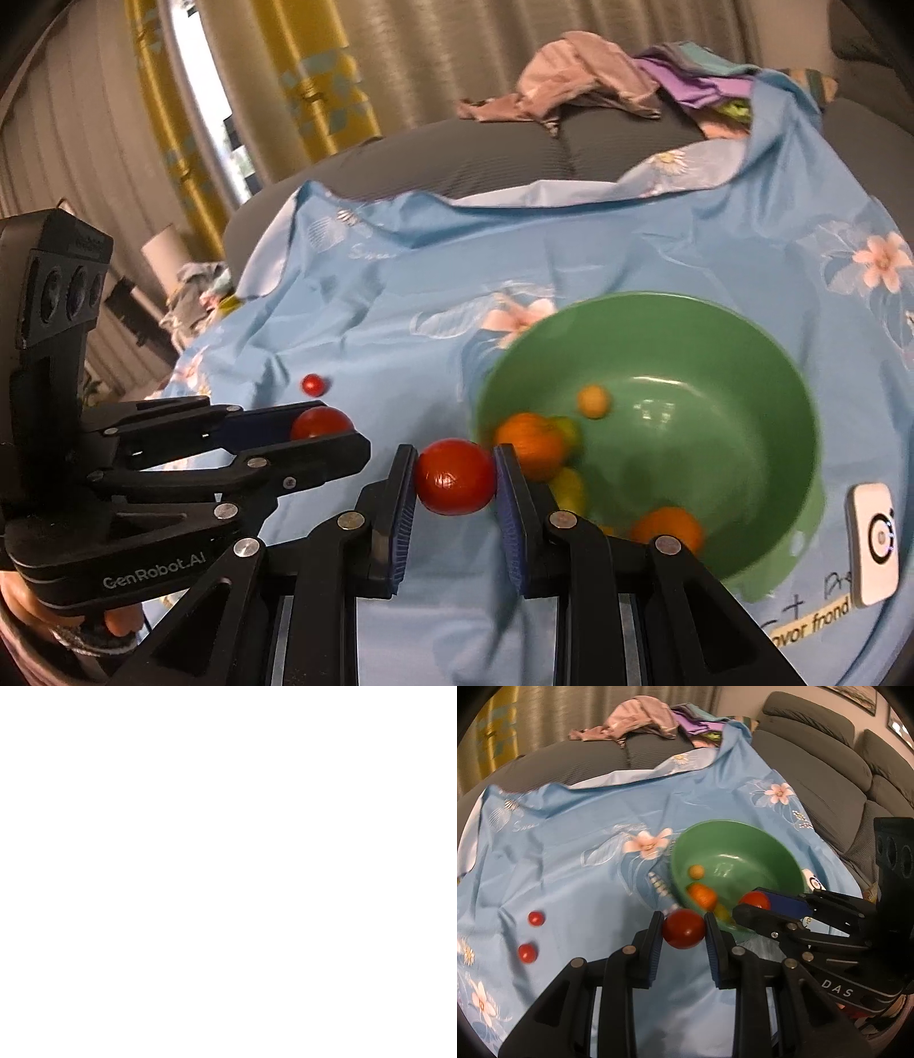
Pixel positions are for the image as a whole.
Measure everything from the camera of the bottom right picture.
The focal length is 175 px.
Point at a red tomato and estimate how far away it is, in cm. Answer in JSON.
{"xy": [684, 928], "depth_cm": 10.0}
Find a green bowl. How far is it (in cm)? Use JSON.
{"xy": [735, 846], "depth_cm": 31.9}
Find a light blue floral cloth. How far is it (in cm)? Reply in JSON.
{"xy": [571, 846], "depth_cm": 30.3}
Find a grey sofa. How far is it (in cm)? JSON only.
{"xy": [814, 769], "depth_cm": 52.2}
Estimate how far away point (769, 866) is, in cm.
30.2
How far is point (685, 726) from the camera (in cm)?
46.9
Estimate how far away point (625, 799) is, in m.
0.44
